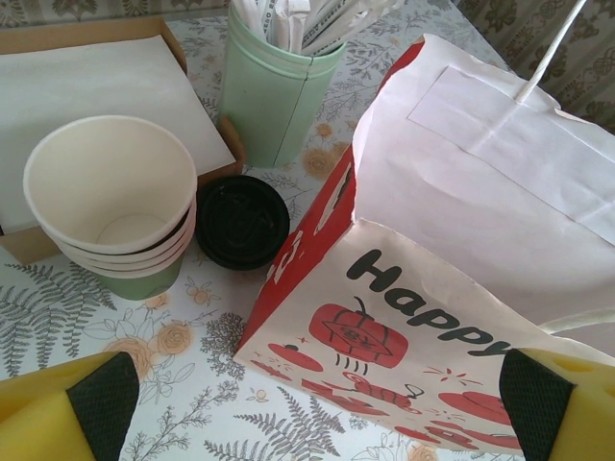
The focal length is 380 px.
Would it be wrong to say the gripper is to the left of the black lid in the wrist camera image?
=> yes
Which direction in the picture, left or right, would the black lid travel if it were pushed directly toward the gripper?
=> right
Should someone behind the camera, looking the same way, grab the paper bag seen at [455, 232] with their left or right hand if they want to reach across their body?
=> left
